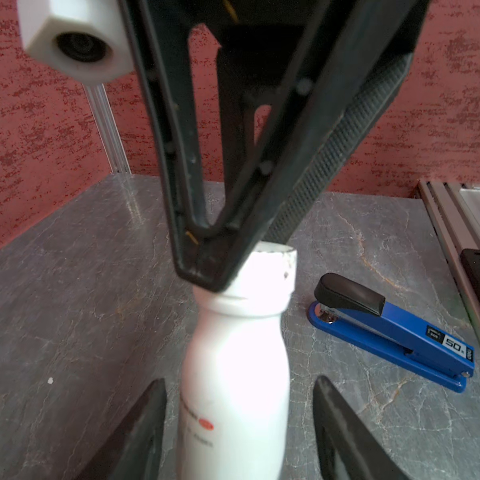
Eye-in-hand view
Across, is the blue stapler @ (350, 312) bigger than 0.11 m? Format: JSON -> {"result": false}
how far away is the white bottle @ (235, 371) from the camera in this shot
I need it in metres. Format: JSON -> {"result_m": 0.071}
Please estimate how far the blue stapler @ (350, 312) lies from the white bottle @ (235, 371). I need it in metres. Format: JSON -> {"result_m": 0.240}
